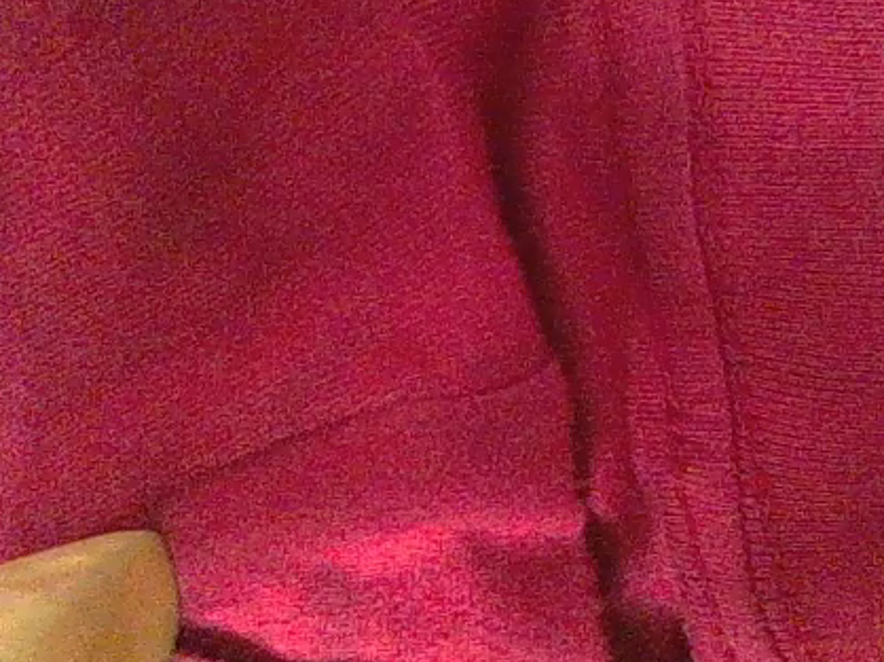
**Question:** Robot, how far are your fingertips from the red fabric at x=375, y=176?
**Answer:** My estimate: 4.7 cm.

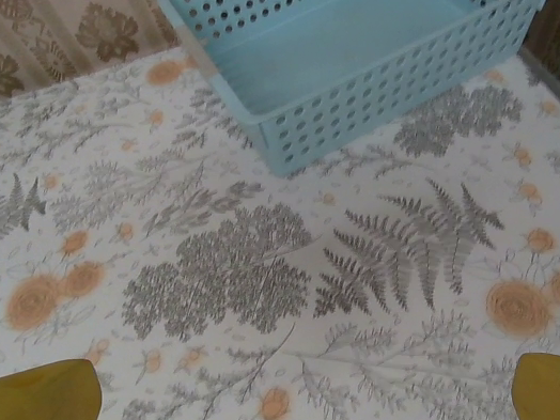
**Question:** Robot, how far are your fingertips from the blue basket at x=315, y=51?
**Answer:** My estimate: 39.8 cm.

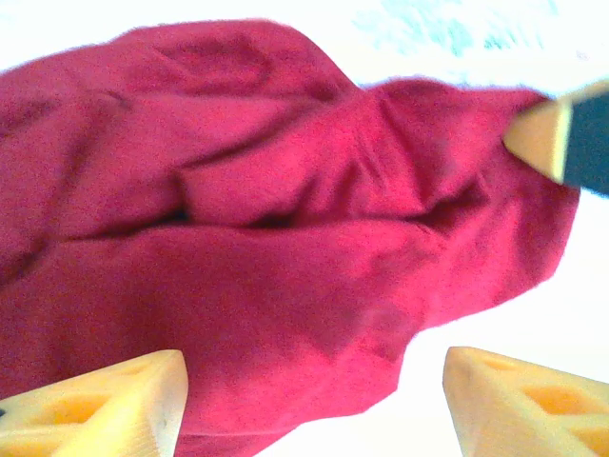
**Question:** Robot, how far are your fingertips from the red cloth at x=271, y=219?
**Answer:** My estimate: 9.9 cm.

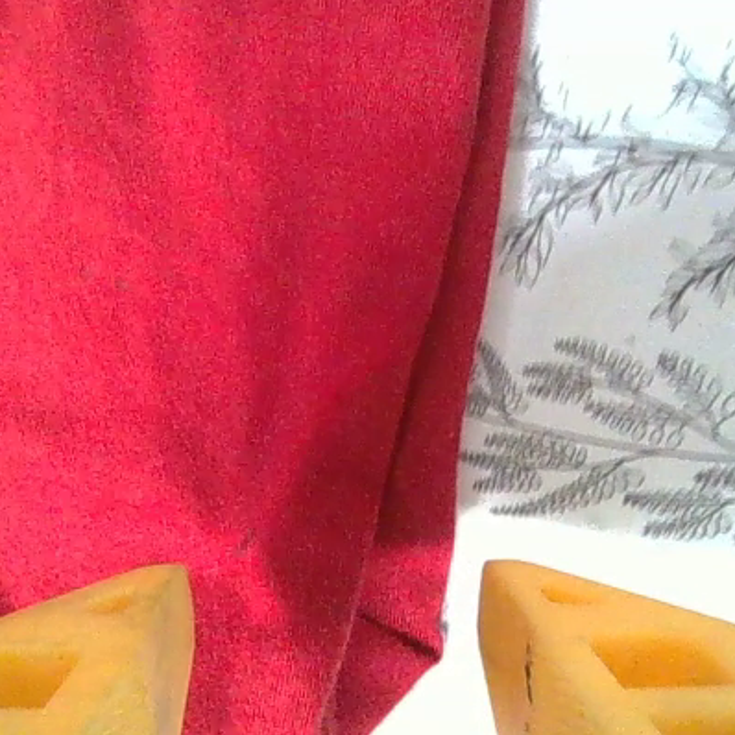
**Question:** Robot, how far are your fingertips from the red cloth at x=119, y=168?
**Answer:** My estimate: 9.2 cm.

